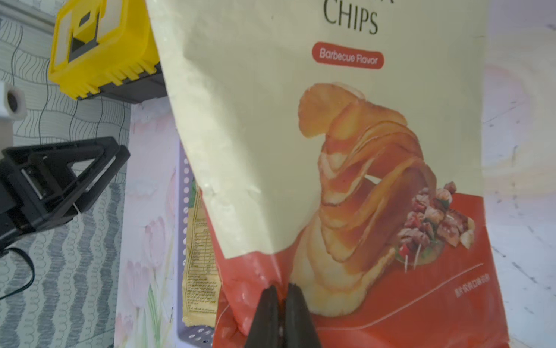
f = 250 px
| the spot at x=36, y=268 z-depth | 55.4 cm |
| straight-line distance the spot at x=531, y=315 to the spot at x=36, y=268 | 81.8 cm |
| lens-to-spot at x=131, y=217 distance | 63.5 cm |
